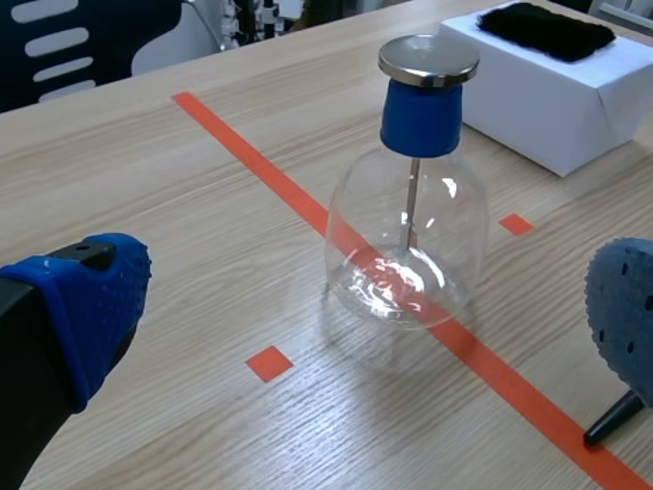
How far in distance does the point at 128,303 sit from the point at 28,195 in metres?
0.373

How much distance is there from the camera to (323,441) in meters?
0.277

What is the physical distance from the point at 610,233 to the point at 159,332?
0.323 meters

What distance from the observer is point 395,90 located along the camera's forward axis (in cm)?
26.5

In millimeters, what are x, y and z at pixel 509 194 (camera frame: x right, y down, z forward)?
(143, -40, 438)

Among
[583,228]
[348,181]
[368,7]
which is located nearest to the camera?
[348,181]

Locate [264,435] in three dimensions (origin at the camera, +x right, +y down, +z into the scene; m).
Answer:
(-0.032, 0.098, 0.278)

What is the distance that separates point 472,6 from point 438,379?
0.606m

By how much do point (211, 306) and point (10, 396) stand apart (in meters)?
0.268

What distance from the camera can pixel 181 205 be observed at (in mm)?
416

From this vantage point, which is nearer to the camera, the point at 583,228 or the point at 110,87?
the point at 583,228

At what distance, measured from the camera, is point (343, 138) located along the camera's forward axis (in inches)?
19.41

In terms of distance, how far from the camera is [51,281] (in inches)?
3.25

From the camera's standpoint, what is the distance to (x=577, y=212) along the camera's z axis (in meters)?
0.424

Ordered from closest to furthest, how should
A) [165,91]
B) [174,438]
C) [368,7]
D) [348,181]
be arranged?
1. [174,438]
2. [348,181]
3. [165,91]
4. [368,7]

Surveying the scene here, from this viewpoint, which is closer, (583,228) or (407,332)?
(407,332)

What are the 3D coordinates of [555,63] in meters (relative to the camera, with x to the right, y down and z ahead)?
(0.175, -0.138, 0.428)

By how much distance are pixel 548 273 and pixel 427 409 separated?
0.468ft

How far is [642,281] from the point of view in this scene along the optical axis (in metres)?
0.092

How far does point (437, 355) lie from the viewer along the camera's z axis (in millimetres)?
319

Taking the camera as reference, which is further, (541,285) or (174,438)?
(541,285)

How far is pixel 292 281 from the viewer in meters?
0.360

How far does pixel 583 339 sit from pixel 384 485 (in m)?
0.156
